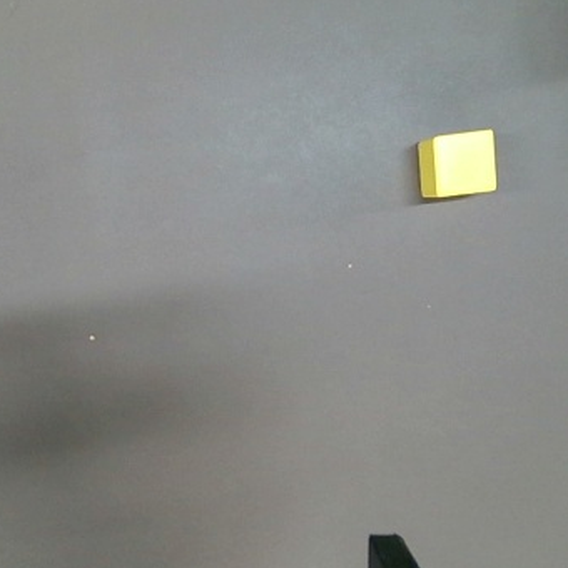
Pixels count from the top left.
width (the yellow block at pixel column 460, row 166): 6.2 cm.
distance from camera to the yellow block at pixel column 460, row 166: 52.7 cm.
